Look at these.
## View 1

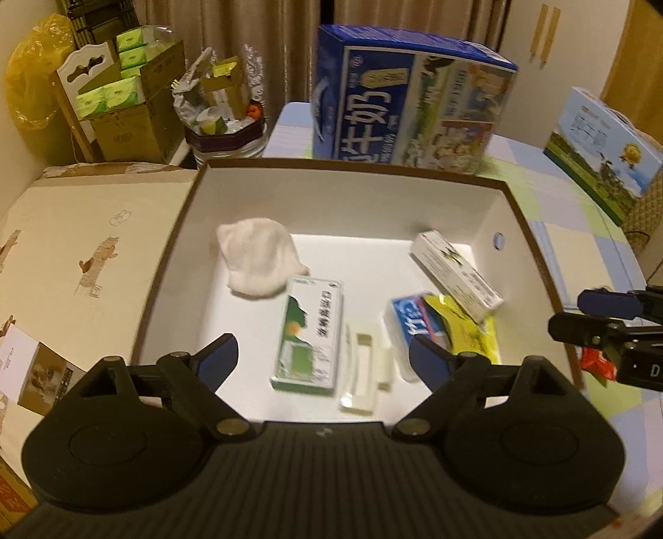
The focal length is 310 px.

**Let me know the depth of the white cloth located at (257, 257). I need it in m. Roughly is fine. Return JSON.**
{"answer_m": 0.32}

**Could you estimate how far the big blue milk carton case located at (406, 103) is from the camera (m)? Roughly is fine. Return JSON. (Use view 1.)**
{"answer_m": 0.35}

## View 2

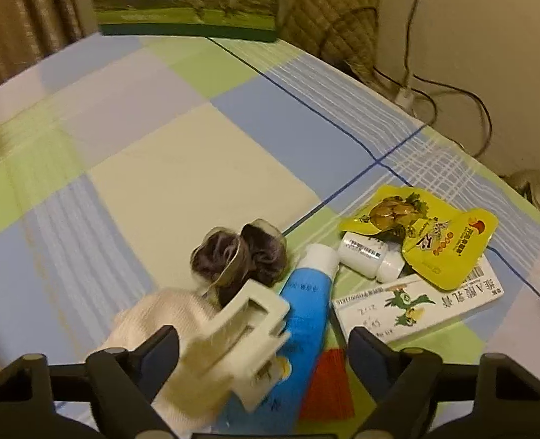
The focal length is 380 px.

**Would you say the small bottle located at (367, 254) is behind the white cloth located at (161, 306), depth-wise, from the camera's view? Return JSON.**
{"answer": true}

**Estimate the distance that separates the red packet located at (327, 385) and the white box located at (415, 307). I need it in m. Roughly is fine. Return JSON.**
{"answer_m": 0.08}

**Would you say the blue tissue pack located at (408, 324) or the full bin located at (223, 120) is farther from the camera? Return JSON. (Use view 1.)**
{"answer": "full bin"}

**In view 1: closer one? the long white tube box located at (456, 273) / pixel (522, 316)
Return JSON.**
{"answer": "pixel (522, 316)"}

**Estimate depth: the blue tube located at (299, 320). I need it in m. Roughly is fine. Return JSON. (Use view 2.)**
{"answer_m": 0.22}

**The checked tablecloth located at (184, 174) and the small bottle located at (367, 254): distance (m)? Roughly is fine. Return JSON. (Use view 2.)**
{"answer_m": 0.17}

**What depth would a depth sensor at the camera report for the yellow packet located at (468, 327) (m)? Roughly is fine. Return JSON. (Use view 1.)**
{"answer_m": 0.29}

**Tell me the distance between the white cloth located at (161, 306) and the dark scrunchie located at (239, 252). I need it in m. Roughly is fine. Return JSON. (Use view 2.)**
{"answer_m": 0.06}

